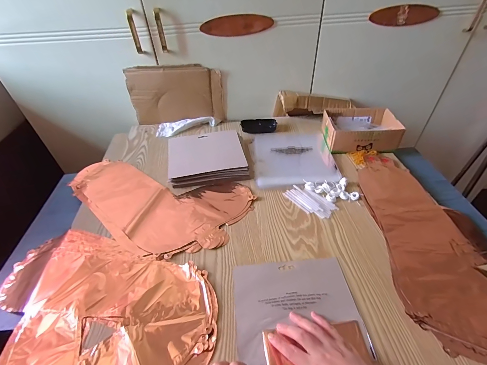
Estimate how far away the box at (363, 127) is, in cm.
71.1
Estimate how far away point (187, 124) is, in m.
0.786
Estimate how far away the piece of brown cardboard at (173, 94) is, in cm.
78.0
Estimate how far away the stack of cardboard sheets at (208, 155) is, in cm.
67.0
